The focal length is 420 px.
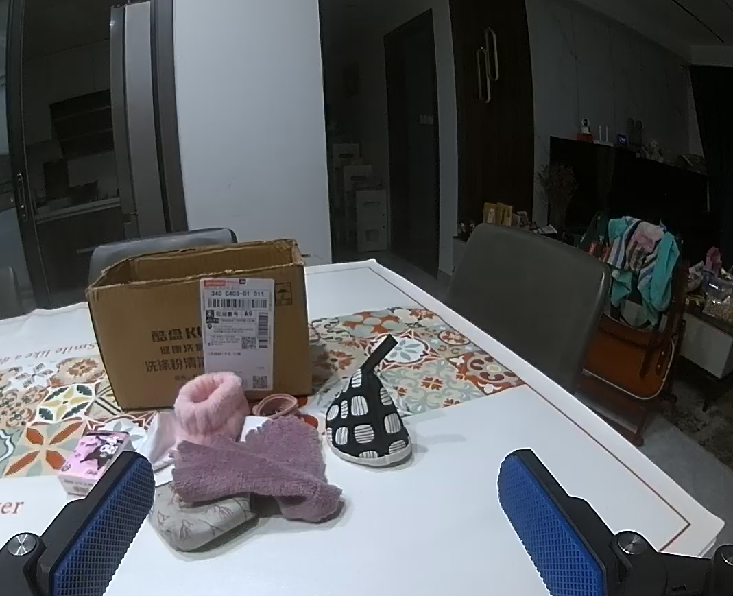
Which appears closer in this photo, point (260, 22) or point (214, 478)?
point (214, 478)

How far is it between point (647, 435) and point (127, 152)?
2.542 metres

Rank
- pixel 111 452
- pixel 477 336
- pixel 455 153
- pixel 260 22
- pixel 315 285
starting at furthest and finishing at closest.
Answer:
pixel 455 153 > pixel 260 22 > pixel 315 285 > pixel 477 336 > pixel 111 452

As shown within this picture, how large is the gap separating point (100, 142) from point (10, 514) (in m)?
3.825

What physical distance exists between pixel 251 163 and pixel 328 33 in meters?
2.783

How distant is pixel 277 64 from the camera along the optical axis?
4.834ft

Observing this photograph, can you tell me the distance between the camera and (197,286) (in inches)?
15.28

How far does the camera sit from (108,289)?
14.48 inches

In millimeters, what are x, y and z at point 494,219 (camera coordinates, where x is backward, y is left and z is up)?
(-2613, -824, 507)

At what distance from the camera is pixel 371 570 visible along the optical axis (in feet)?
0.817

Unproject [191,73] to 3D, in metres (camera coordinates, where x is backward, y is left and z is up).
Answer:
(-1.372, 0.648, 0.889)

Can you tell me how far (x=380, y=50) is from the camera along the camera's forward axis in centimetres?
340.2

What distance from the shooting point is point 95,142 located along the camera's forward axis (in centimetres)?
304.3

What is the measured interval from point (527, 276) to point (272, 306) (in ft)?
1.373

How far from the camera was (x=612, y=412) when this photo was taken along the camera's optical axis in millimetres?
1446

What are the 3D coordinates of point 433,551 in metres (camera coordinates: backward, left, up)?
(-0.264, -0.052, -0.181)

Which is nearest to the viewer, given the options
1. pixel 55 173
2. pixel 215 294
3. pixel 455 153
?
pixel 215 294

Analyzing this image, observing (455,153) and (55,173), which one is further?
(55,173)

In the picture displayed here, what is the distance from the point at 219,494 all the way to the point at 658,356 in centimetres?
154.8

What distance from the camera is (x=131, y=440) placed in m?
0.346

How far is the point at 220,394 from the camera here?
1.223 feet

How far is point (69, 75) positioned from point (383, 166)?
299.4 centimetres

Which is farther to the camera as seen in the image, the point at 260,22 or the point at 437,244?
the point at 437,244
